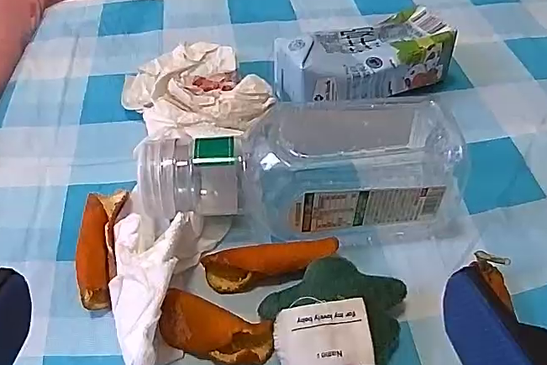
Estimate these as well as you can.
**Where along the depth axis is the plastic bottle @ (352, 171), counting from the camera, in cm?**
23.2 cm

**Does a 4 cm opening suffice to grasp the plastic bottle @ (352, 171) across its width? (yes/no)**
no

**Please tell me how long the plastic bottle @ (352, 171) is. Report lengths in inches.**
6.2 in

